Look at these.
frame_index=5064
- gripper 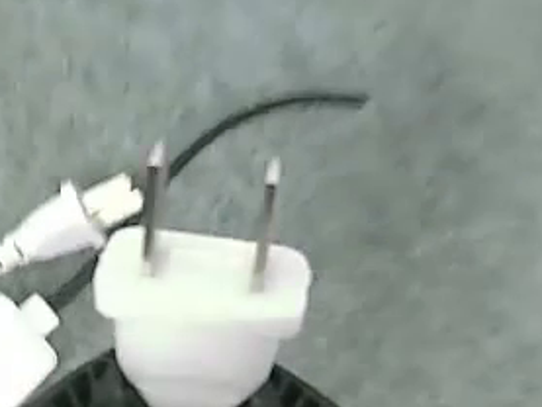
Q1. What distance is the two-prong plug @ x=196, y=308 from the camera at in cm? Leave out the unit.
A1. 10.1

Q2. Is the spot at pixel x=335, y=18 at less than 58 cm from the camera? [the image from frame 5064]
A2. yes

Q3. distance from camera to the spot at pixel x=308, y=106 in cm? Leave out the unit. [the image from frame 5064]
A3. 31.6

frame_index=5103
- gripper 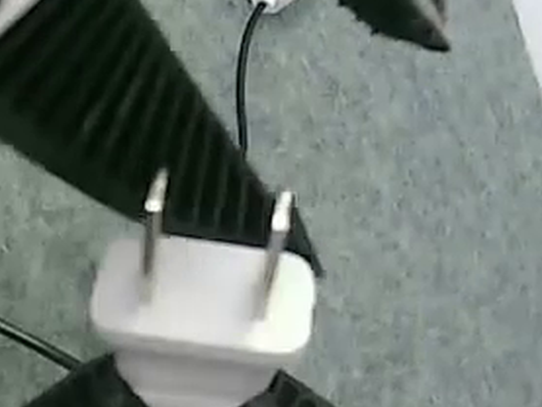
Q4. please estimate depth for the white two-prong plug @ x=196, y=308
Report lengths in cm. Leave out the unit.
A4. 9.7

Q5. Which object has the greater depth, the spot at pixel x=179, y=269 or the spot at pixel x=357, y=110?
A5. spot at pixel x=357, y=110

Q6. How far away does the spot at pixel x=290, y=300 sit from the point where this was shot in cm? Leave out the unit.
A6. 10.0

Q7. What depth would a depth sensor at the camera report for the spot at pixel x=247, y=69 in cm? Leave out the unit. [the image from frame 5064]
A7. 30.5

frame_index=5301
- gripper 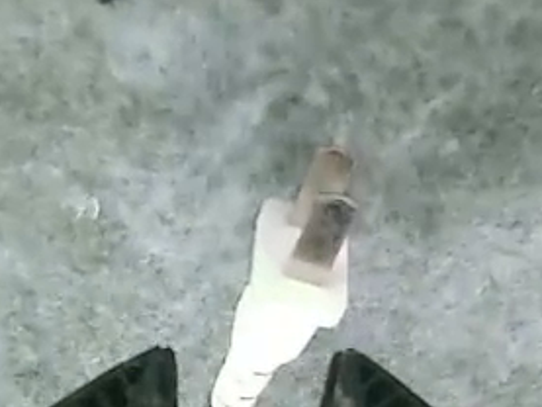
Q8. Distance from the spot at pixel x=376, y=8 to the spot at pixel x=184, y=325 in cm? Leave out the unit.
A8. 6.4

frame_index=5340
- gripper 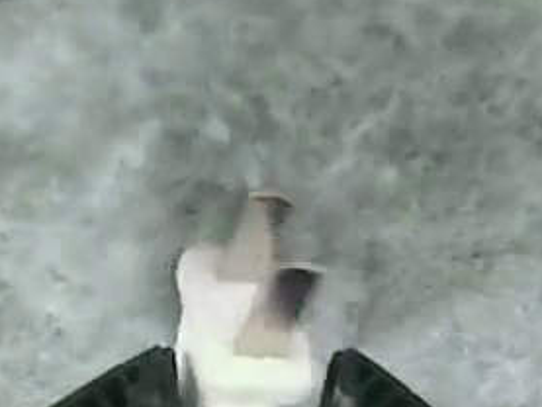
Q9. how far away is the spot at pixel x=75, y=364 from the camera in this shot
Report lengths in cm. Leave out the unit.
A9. 13.0

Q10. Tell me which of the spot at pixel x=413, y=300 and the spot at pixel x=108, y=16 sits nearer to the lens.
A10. spot at pixel x=108, y=16

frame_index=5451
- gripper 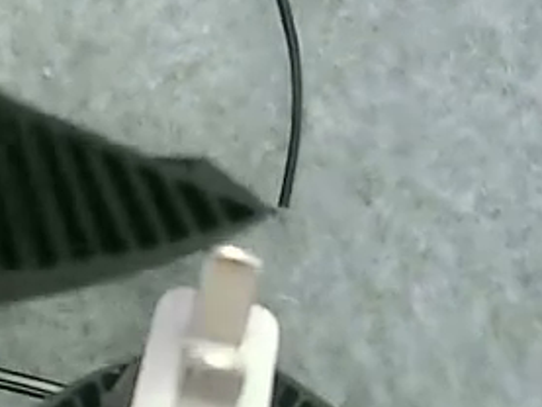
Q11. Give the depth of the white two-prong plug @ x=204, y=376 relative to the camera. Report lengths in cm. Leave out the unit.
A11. 10.2

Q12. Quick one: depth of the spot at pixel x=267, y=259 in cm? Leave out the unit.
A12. 27.8

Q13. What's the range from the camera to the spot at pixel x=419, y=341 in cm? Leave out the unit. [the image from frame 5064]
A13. 34.1

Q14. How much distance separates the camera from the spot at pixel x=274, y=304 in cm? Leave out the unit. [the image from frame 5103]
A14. 9.9

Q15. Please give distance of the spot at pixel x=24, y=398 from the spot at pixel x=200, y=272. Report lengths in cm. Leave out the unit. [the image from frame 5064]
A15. 18.1

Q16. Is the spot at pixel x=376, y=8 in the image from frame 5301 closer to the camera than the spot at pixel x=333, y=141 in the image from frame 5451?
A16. yes

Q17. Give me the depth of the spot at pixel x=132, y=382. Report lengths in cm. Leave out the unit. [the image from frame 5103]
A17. 10.7

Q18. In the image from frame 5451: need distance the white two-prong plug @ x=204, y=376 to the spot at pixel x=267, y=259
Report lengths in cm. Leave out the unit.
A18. 17.7

